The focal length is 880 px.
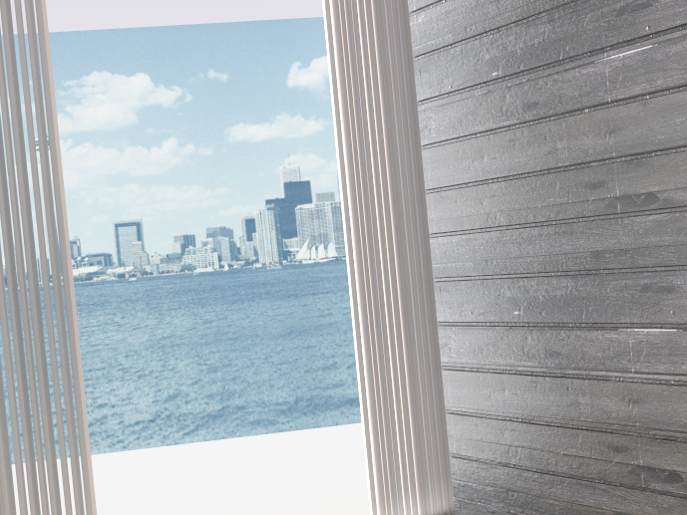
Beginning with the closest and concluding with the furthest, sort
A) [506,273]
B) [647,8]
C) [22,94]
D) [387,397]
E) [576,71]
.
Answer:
[647,8] → [576,71] → [506,273] → [387,397] → [22,94]

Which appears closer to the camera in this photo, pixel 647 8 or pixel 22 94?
pixel 647 8

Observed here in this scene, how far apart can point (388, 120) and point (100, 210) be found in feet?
95.8

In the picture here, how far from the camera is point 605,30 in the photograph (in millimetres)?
1996

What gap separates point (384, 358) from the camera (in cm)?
303

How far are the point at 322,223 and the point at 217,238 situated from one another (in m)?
3.76

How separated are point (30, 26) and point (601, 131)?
1479 millimetres

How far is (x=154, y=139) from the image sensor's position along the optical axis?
102 ft

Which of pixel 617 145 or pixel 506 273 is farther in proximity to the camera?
pixel 506 273

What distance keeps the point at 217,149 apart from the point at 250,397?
29.1 ft

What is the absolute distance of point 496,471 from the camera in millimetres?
2376

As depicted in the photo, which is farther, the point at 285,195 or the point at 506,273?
the point at 285,195

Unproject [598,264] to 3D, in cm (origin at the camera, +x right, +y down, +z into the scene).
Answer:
(60, 2, 206)

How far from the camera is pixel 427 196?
2512mm

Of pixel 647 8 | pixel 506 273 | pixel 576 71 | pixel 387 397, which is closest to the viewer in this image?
pixel 647 8

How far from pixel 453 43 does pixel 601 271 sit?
76cm

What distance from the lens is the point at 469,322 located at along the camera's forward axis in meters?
2.42

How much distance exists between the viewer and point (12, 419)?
7.40 feet

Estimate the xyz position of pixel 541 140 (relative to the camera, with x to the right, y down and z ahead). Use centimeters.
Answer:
(49, -29, 217)

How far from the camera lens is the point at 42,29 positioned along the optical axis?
235 centimetres

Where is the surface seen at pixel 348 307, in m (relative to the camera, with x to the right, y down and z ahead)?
(0.18, 1.80, 31.90)

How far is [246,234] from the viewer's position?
31491 mm

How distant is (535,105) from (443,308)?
64 centimetres
